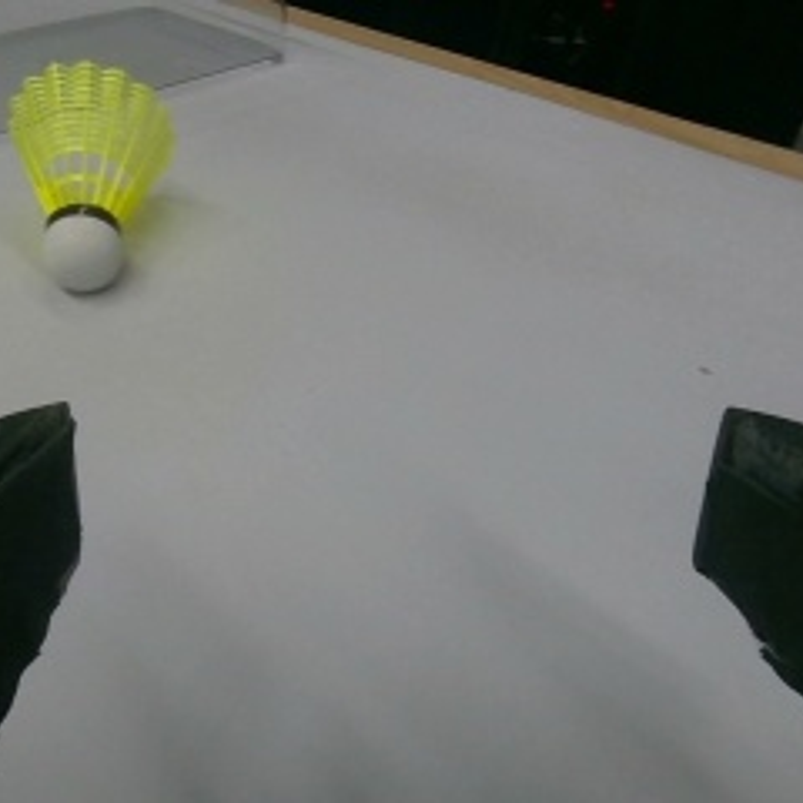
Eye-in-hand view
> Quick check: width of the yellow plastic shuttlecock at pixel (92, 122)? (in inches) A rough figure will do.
I'd put it at 2 in.
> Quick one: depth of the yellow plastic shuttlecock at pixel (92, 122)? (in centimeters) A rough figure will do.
About 27 cm.
